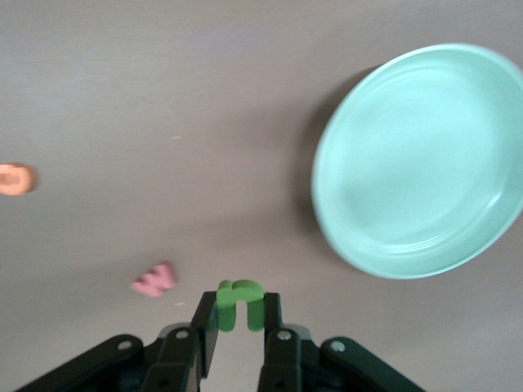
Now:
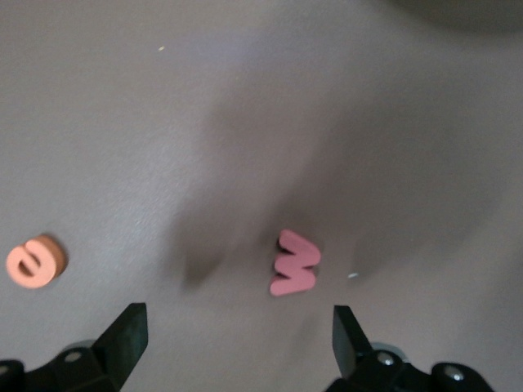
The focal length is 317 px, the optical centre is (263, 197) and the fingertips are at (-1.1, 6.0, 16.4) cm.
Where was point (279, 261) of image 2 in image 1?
[145, 275]
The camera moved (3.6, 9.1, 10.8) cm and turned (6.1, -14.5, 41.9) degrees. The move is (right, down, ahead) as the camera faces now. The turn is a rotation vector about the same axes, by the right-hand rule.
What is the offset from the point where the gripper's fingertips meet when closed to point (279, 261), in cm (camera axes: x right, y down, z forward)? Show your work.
Match in image 1: (145, 275)
Lens distortion: small
Corrected for the turn = (145, 275) rotated by (-6.1, 14.5, -41.9) degrees = (314, 338)
Disparity in y = 338 − 261 = 77 px
Pixels from centre = 338 − 197 = 141 px
Depth = (focal length × move down − pixels from centre × move ahead) ÷ disparity = (317 × 9.1 − 141 × 10.8) ÷ 77 = (2884.7 − 1522.8) ÷ 77 = 1361.9 ÷ 77 = 17.7 cm
Right of the camera = (x − centre x) × depth ÷ focal length = (279 − 263) × 17.7 ÷ 317 = 0.9 cm
Down from the camera = (y − centre y) × depth ÷ focal length = (261 − 197) × 17.7 ÷ 317 = 3.6 cm
From the fingertips = (right, down, depth) − fingertips = (0.9, 3.6, 17.7) − (-1.1, 6.0, 16.4) = (2.0, -2.4, 1.3) cm
Between the fingers? no
